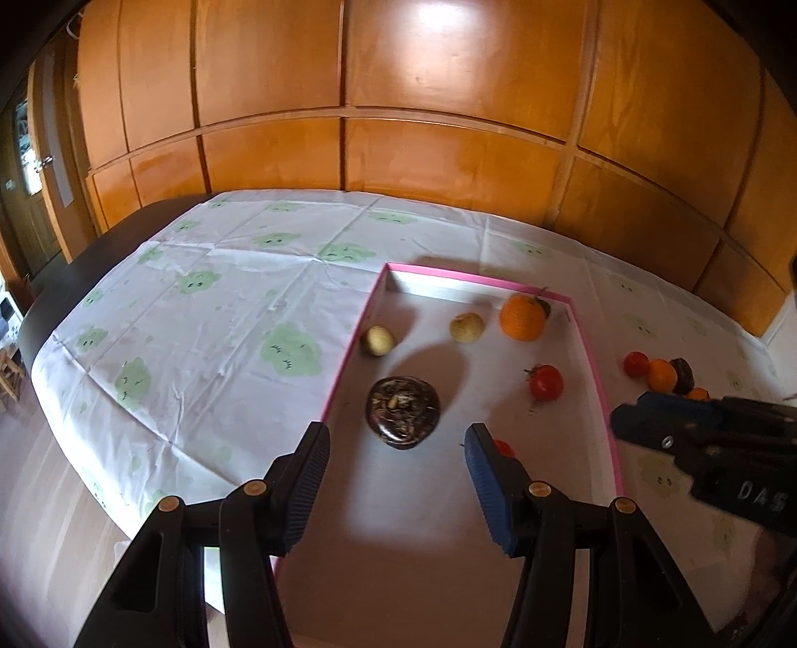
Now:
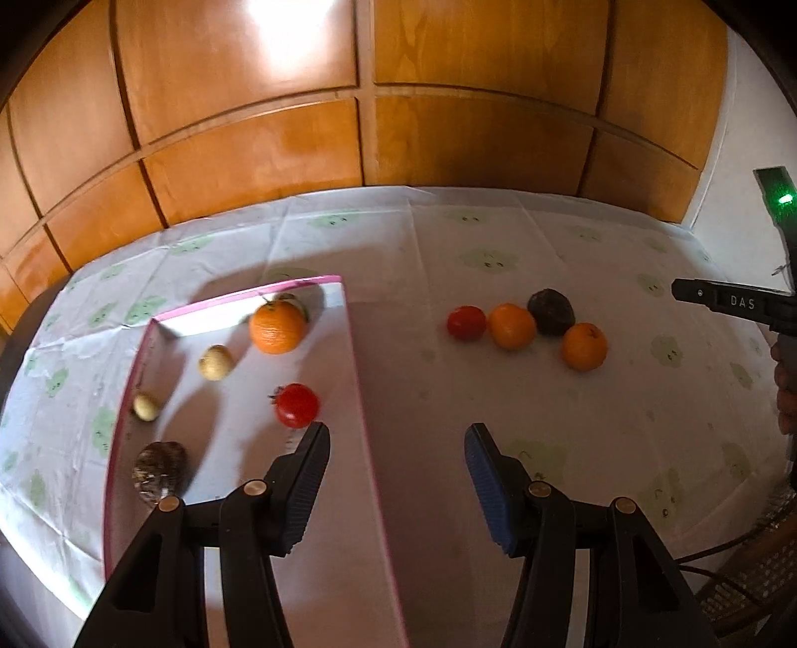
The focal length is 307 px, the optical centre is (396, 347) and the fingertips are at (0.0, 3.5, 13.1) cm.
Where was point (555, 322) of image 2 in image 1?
[684, 383]
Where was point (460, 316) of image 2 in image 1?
[635, 358]
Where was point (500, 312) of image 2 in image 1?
[656, 364]
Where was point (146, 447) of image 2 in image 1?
[393, 378]
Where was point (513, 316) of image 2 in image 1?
[665, 369]
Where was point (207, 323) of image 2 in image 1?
[438, 291]
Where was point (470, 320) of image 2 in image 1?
[640, 363]
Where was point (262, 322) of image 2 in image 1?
[520, 311]
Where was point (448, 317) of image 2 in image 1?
[626, 356]
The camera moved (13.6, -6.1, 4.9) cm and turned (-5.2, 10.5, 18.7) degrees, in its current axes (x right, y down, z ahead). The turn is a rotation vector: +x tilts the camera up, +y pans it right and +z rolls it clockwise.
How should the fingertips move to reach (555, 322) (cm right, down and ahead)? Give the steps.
In image 1: (684, 383)
Lens distortion: too large to triangulate
Estimated depth ≈ 23.0 cm
Right of the camera ≈ 13.2 cm
Down from the camera ≈ -2.1 cm
Offset = (right, down, depth) − fingertips = (13.2, -2.1, 23.0) − (0.0, 3.5, 13.1) = (13.2, -5.6, 9.9) cm
If I closed now, would that point be between the fingertips? no
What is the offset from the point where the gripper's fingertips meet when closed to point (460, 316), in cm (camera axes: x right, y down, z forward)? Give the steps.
In image 1: (635, 358)
Lens distortion: too large to triangulate
Estimated depth ≈ 22.9 cm
Right of the camera ≈ 4.9 cm
Down from the camera ≈ -2.4 cm
Offset = (right, down, depth) − fingertips = (4.9, -2.4, 22.9) − (0.0, 3.5, 13.1) = (4.9, -5.9, 9.8) cm
If I closed now, would that point be between the fingertips? no
